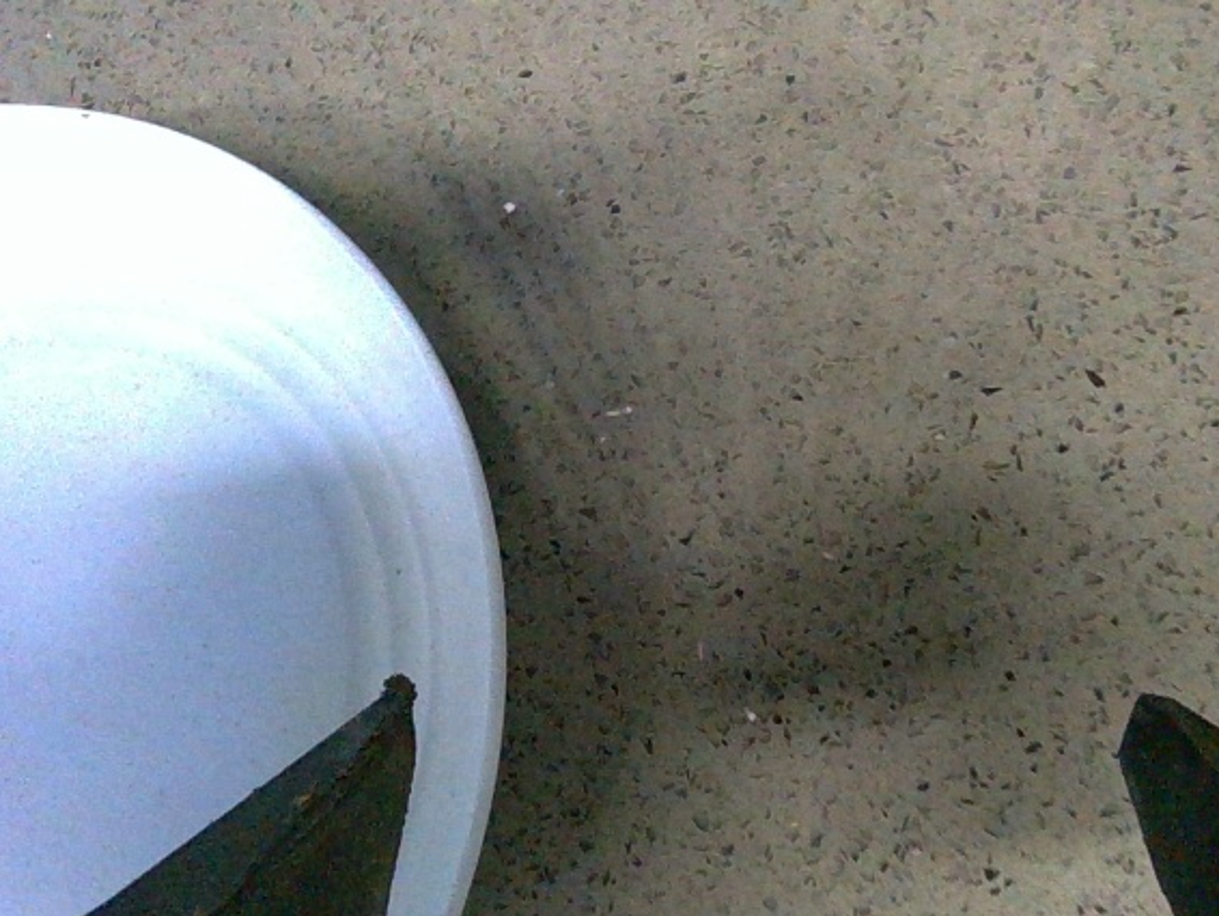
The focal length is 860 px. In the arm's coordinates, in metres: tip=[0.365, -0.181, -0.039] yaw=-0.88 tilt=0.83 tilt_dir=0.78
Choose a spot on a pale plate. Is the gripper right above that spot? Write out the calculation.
Pale plate: pixel (246, 518)
Spot straight below the gripper: (759, 748)
Gap right in the image ~ -0.098 m
Gap up in the image ~ 0.041 m
Image right, in the arm's axes = (cos(yaw), sin(yaw)) = (cos(-0.88), sin(-0.88)) = (0.637, -0.771)
Image up, in the arm's axes = (-sin(yaw), cos(yaw)) = (0.771, 0.637)
Move = gap right * image right + gap up * image up = -0.098 * (0.637, -0.771) + 0.041 * (0.771, 0.637) = (-0.031, 0.102) m
Target = tip + move = (0.365, -0.181) + (-0.031, 0.102) = (0.334, -0.079) m
Distance to move = sqrt((-0.031)**2 + 0.102**2) = 0.107 m
Lined up (within 0.02 m)? 0.107 >= 0.02, so no
